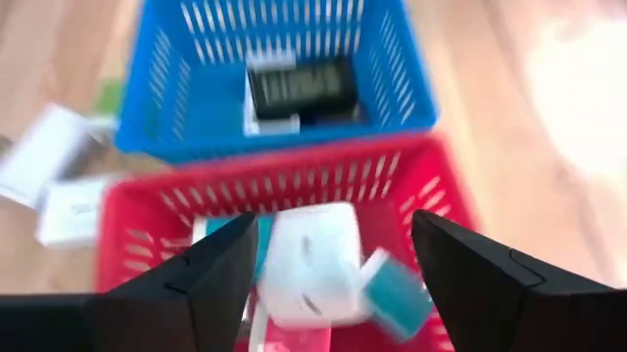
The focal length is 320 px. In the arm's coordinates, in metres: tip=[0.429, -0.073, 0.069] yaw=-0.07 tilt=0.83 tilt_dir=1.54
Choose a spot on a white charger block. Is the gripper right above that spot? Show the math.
White charger block: pixel (310, 282)
Going straight down, the gripper lands at: (340, 247)
Offset right in the image: about -0.013 m
Offset up in the image: about -0.014 m
Image right, in the arm's axes = (cos(yaw), sin(yaw)) = (cos(-0.07), sin(-0.07)) = (0.998, -0.070)
Image up, in the arm's axes = (-sin(yaw), cos(yaw)) = (0.070, 0.998)
Move = offset right * image right + offset up * image up = -0.013 * (0.998, -0.070) + (-0.014) * (0.070, 0.998) = (-0.014, -0.013) m
Goal = tip + move = (0.429, -0.073) + (-0.014, -0.013) = (0.415, -0.086) m
Distance to move = sqrt((-0.014)^2 + (-0.013)^2) = 0.019 m
Lined up (within 0.02 m)? 0.019 < 0.02, so yes
